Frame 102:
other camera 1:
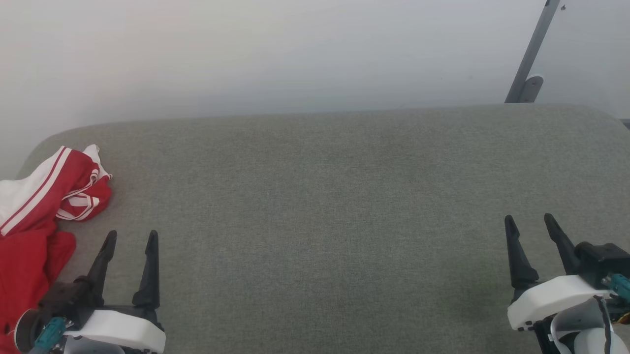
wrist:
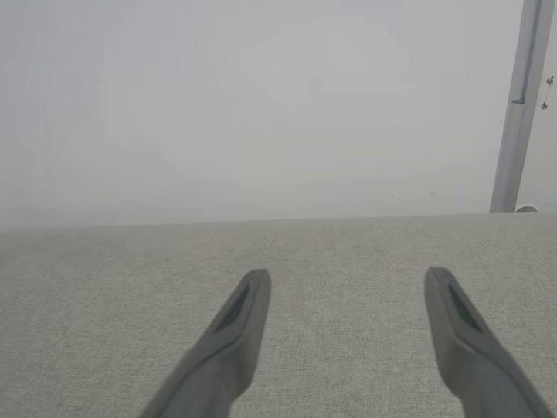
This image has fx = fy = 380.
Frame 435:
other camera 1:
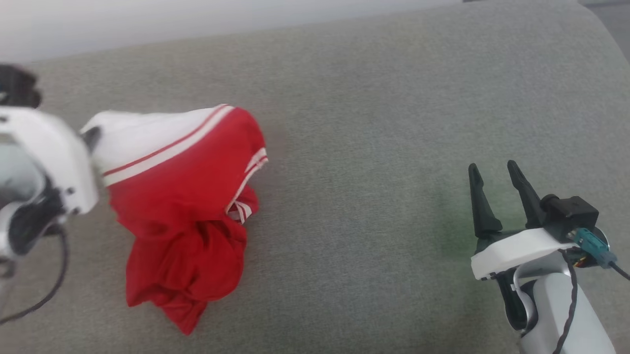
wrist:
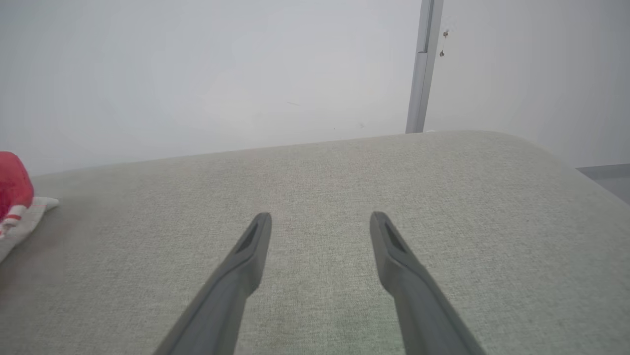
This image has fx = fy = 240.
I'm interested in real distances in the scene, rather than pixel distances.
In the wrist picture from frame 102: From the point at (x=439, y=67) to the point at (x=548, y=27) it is 7.0 inches.
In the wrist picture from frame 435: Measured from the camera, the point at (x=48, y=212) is 10.9 inches away.
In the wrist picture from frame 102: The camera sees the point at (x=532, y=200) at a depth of 24.9 inches.
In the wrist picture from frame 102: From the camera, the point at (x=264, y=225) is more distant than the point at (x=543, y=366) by 9.0 inches.
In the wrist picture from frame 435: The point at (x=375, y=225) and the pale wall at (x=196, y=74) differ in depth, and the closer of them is the point at (x=375, y=225).
